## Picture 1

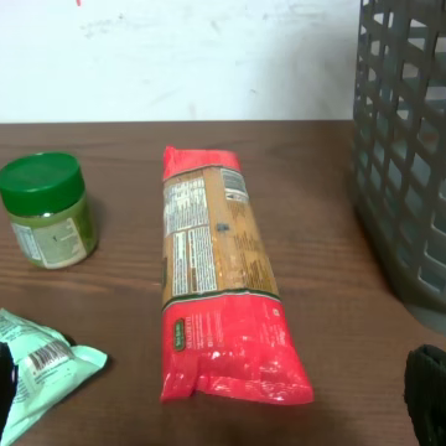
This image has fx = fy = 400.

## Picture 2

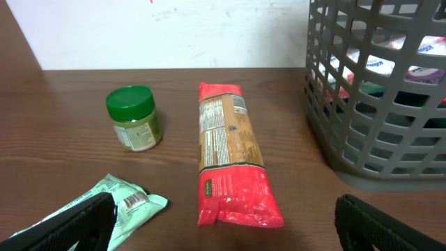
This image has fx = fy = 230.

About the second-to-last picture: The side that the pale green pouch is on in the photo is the left.
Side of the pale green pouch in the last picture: left.
